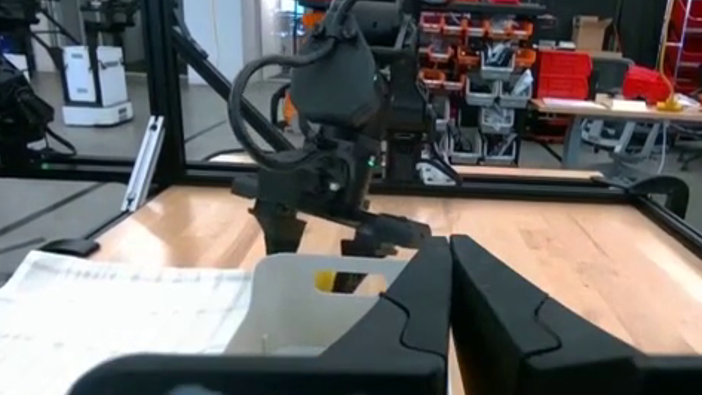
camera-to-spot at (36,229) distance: 8.0 feet
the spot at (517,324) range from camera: 0.2 feet
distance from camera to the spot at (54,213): 8.6 feet
